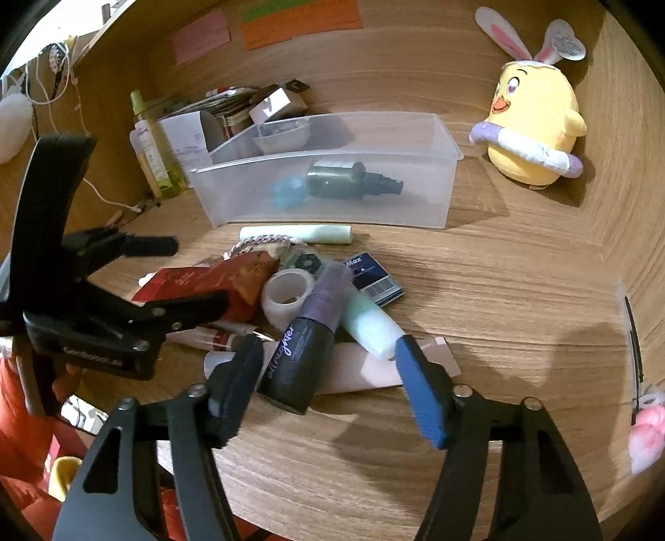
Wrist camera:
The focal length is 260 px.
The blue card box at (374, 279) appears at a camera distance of 17.8 centimeters.
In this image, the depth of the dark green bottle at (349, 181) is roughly 20.4 centimeters.
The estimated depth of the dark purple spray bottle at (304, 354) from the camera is 11.3 centimeters.
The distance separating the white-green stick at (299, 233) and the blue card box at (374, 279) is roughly 8.2 centimeters.
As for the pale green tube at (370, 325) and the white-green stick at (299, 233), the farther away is the white-green stick.
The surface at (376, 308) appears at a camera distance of 14.4 centimeters.
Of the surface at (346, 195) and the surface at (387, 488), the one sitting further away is the surface at (346, 195).
